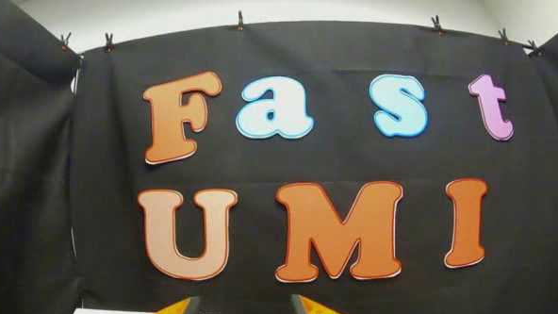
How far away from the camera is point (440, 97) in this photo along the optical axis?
929mm

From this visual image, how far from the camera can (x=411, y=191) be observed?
833mm

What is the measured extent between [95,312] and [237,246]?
1.697ft

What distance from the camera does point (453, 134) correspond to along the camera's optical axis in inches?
34.65

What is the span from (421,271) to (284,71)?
2.771 feet

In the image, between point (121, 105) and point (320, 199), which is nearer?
point (320, 199)

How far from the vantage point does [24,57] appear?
66.2cm

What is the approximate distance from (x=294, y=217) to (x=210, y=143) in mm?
368

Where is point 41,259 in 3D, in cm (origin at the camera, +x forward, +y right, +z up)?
(66.0, -72.0, -35.0)

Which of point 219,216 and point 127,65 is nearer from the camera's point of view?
point 219,216

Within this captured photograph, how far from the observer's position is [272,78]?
39.02 inches

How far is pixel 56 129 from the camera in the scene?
837 mm

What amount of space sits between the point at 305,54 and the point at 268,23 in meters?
0.24

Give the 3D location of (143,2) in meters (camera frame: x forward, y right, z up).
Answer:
(1.395, -0.738, 1.031)

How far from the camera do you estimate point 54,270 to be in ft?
2.30

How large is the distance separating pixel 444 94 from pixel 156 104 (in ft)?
3.31

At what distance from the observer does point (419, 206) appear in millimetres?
815

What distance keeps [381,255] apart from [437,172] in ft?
1.10

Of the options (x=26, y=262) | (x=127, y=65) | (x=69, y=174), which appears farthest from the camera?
(x=127, y=65)

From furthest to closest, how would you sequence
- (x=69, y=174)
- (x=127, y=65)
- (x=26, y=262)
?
(x=127, y=65) → (x=69, y=174) → (x=26, y=262)

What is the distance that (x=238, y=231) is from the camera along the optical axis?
2.763ft

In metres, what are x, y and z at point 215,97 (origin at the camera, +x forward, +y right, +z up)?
(0.985, -0.211, 0.230)

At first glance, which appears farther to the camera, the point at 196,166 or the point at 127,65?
the point at 127,65
